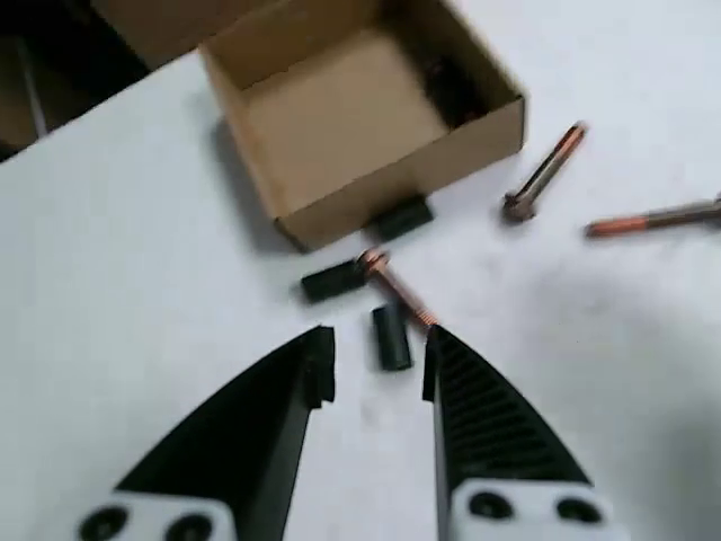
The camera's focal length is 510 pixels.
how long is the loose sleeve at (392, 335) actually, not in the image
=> 36 mm.
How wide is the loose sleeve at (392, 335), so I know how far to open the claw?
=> 17 mm.
